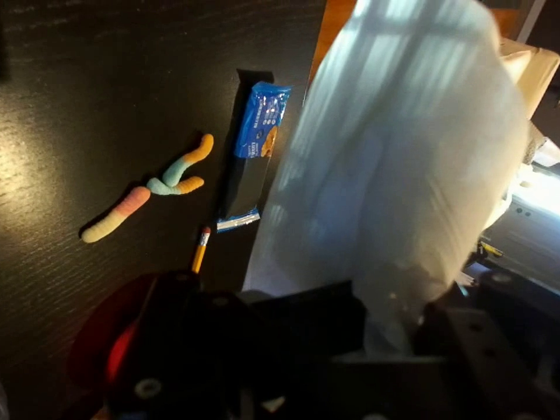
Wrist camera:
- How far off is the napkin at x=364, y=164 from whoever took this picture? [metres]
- about 0.124 metres
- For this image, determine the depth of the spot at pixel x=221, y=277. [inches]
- about 18.8 inches
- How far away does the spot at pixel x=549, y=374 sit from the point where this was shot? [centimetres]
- about 10.3 centimetres
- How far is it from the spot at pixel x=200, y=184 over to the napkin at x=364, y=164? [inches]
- about 10.0 inches
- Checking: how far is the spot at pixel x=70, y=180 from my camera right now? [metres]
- about 0.262 metres
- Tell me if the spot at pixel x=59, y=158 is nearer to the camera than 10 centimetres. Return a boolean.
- false
